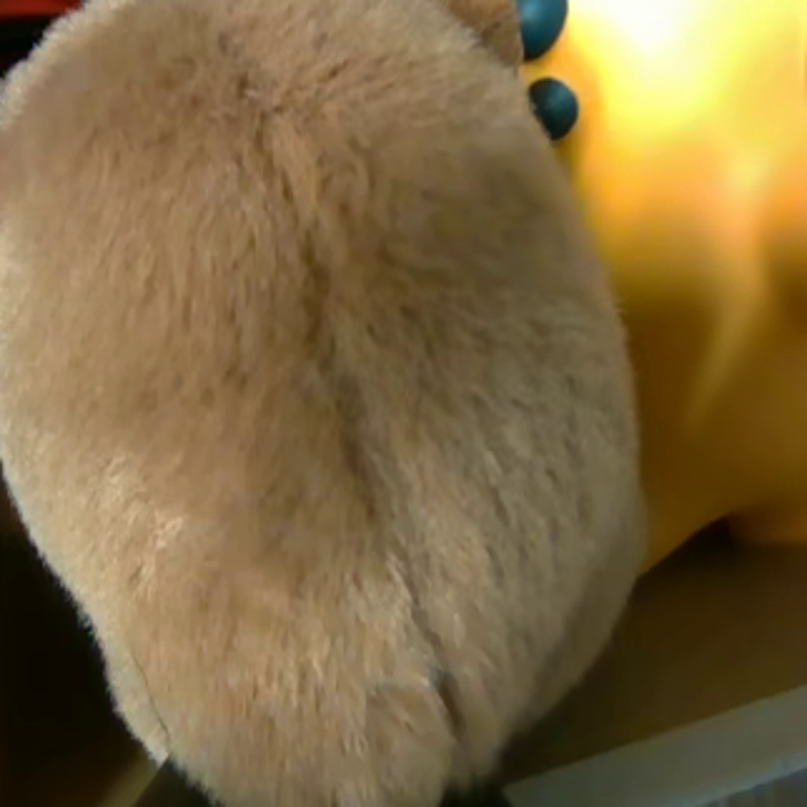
(1) How far in the gripper's pointing direction does the yellow toy at pixel (730, 271) lie beyond the fingertips? I need it in inches.
Solution: In the pointing direction, the distance still to close between the jaws and the yellow toy at pixel (730, 271) is 2 in.
(2) The plush toy at pixel (307, 397): lateral and vertical shift needed to align the TCP? I need it in inches.
Solution: To line the gripper up with the plush toy at pixel (307, 397), it should move 0 in to the left and 2 in up.
(3) Looking down from my wrist, is the yellow toy at pixel (730, 271) off to my left?
Solution: No.
(4) How far is the plush toy at pixel (307, 397) from me, looking through this camera? I need it in inches.
Solution: Seen from the camera, the plush toy at pixel (307, 397) lies at a depth of 3 in.
